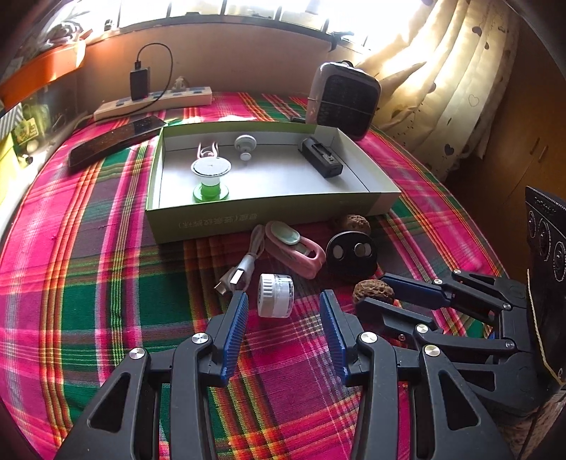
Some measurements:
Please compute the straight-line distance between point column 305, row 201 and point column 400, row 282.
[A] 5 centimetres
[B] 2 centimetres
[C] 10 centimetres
C
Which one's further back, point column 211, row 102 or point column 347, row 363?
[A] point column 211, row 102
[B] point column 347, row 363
A
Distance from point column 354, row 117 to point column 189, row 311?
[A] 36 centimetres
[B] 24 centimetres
A
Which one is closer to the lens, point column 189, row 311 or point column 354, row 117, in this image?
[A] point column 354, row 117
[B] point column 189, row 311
B
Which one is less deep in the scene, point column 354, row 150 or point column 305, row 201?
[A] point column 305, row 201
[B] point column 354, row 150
A
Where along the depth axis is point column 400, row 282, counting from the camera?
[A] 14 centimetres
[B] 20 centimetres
A
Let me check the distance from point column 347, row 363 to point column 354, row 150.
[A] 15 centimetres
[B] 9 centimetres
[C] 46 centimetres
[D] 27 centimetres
D
